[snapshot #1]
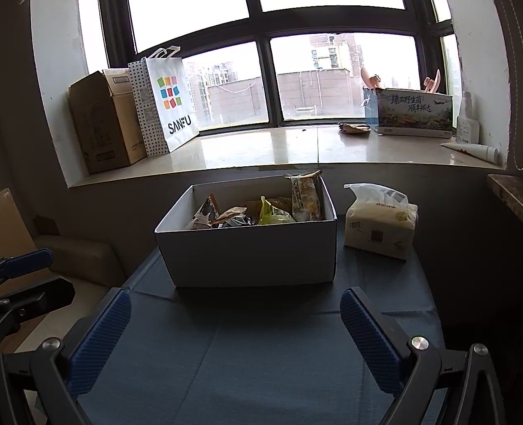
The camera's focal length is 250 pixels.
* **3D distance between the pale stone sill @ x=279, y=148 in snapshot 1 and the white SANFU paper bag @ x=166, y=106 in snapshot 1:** 51.3 centimeters.
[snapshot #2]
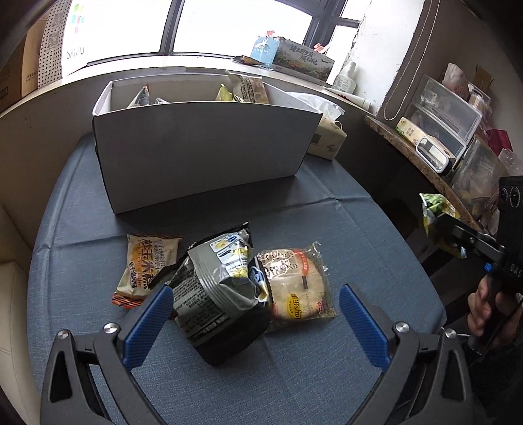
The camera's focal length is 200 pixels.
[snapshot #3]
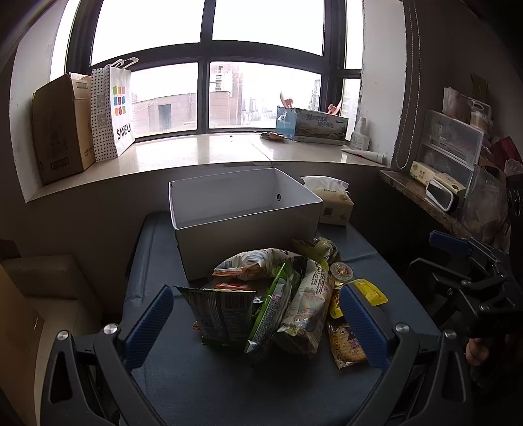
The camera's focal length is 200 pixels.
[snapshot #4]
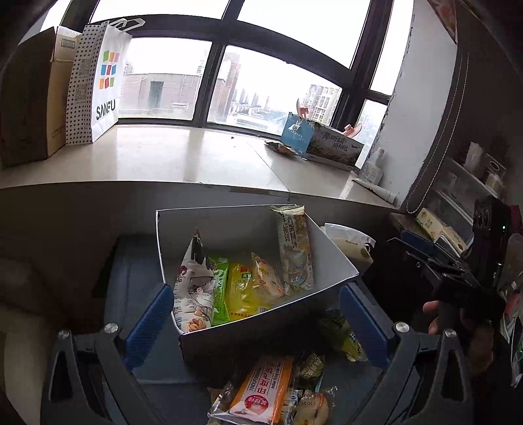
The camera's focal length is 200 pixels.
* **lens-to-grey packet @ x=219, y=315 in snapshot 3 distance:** 19.6 centimeters.
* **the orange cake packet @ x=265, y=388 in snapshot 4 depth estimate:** 17.9 centimeters.
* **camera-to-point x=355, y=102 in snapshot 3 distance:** 84.6 centimeters.
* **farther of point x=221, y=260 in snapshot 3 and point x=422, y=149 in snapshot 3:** Point x=422, y=149 in snapshot 3.
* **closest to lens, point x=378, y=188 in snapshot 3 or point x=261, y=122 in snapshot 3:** Point x=378, y=188 in snapshot 3.
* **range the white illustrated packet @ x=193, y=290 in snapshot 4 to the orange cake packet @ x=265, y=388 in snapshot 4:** 16.1 centimeters.
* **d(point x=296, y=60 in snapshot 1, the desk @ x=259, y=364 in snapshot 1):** 108.3 centimeters.
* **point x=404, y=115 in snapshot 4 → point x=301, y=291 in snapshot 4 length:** 83.7 centimeters.
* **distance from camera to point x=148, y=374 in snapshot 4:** 19.0 centimeters.
